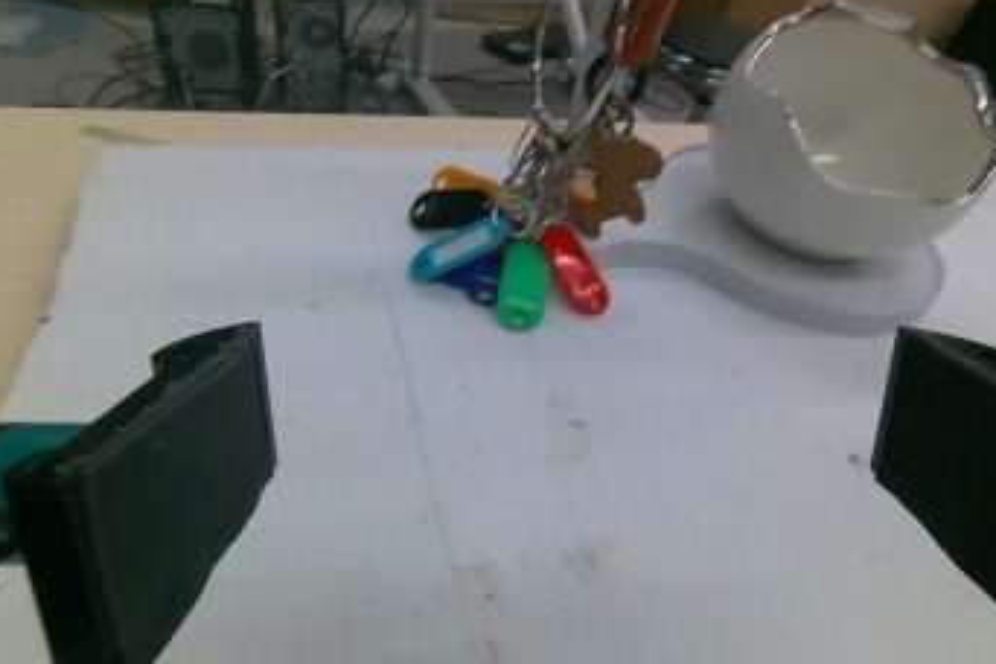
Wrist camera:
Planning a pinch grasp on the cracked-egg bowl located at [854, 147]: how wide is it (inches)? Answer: About 5.1 inches, judging by the image.
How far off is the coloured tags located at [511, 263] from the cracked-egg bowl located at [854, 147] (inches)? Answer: approx 9.2 inches
